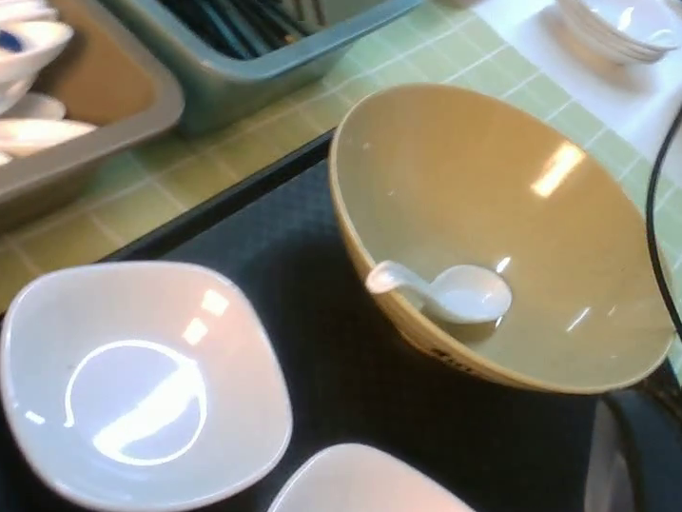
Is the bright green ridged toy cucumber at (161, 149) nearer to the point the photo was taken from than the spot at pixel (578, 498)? not in view
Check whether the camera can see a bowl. yep
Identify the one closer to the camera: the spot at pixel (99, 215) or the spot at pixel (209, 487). the spot at pixel (209, 487)
